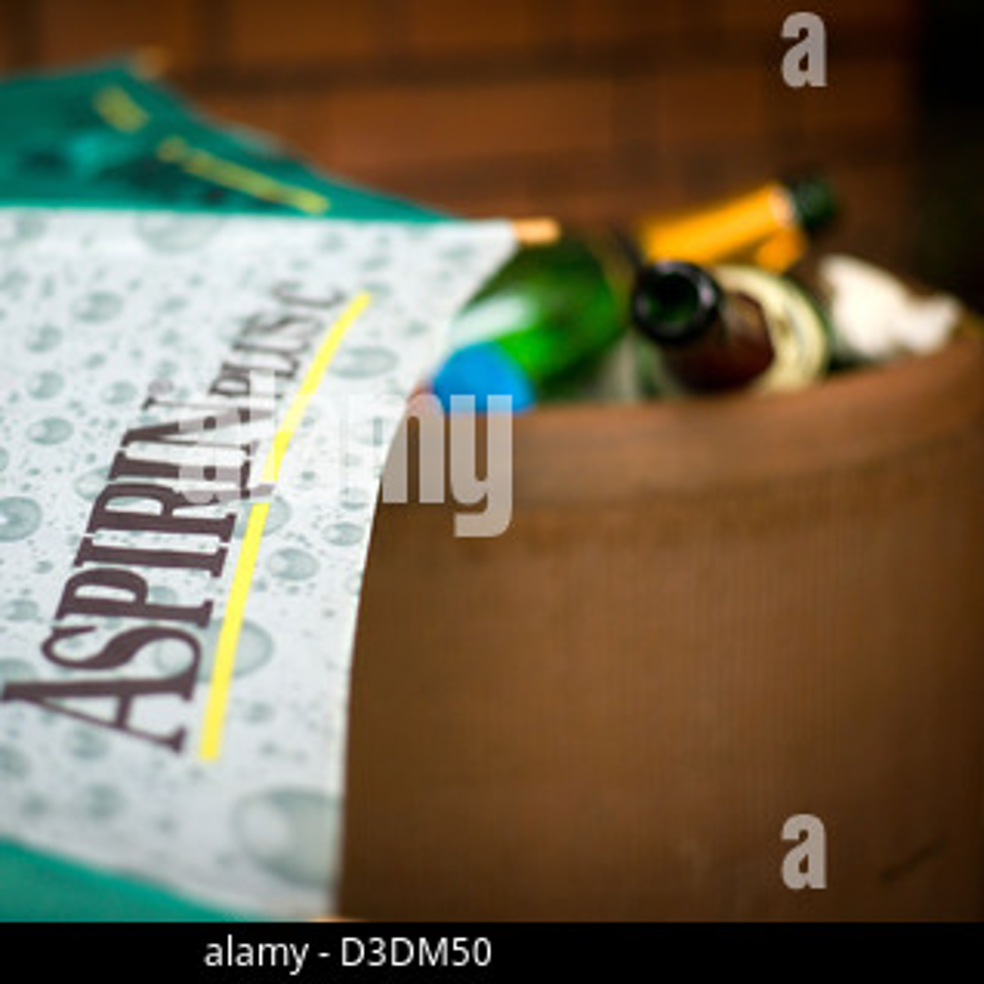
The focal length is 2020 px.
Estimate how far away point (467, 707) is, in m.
0.963
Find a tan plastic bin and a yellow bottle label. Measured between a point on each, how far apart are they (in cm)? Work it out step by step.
Tan plastic bin: at (692, 661), depth ≈ 97.3 cm
Yellow bottle label: at (729, 232), depth ≈ 119.9 cm
Difference in the image plane ≈ 24.3 cm
Depth difference = 119.9 - 97.3 = 22.6 cm
Total distance = √(difference in the image plane² + depth difference²) = √(24.3² + 22.6²) = 33.2 cm
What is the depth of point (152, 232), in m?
0.962
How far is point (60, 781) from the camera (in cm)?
75.6
